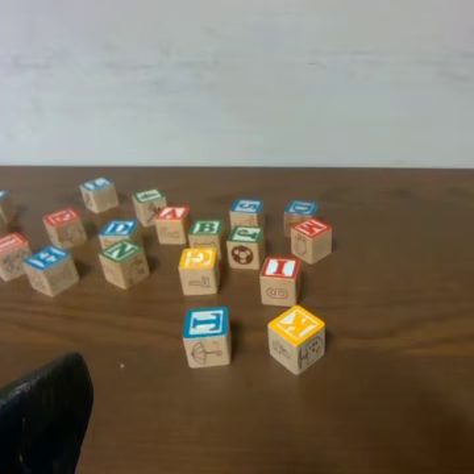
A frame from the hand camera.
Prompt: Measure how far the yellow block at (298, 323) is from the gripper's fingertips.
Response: approximately 21.4 centimeters

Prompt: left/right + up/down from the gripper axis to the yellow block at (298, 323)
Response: left 0.3 centimeters and down 11.3 centimeters

